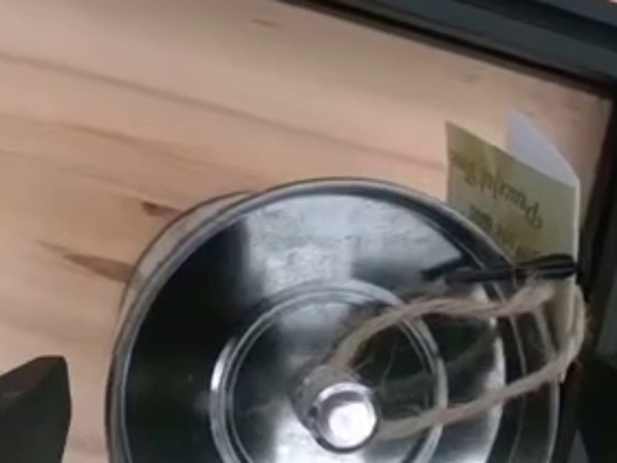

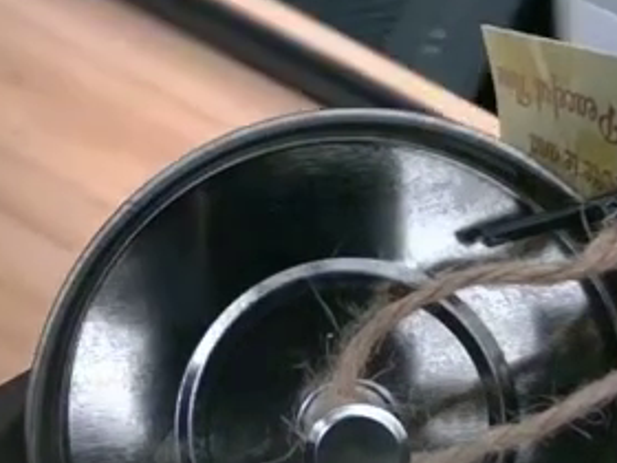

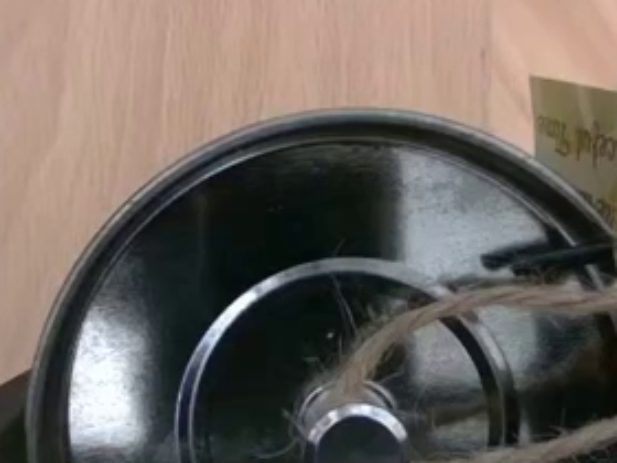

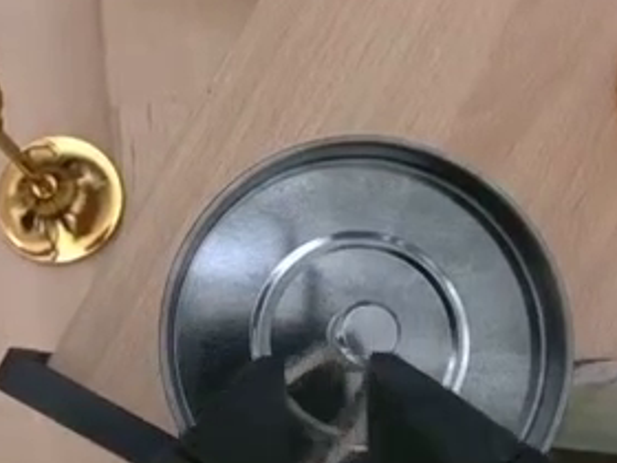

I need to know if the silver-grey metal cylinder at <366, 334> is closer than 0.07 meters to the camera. No
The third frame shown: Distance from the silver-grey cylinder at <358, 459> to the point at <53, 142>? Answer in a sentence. The vector from the point at <53, 142> to the silver-grey cylinder at <358, 459> has a length of 0.118 meters.
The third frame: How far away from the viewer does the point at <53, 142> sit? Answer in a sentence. The camera depth at the point at <53, 142> is 0.167 meters.
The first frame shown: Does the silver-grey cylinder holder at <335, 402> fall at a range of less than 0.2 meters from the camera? Yes
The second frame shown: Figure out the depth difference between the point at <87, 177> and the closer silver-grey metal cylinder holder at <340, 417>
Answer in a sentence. Along the optical axis, the point at <87, 177> is offset behind the silver-grey metal cylinder holder at <340, 417> by 0.299 meters.
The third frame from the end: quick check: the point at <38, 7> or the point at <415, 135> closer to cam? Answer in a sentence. Comparing how far the point at <38, 7> and the point at <415, 135> are from the camera, the nearer is the point at <415, 135>.
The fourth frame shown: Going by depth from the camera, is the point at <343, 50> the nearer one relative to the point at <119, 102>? Yes
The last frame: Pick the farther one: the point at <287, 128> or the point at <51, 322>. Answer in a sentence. Between the point at <51, 322> and the point at <287, 128>, the one that lies farther from the camera is the point at <51, 322>.
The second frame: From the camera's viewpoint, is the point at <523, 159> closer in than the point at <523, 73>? Yes
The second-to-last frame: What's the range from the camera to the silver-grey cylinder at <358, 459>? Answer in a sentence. The distance from the camera to the silver-grey cylinder at <358, 459> comes out to 0.081 meters.
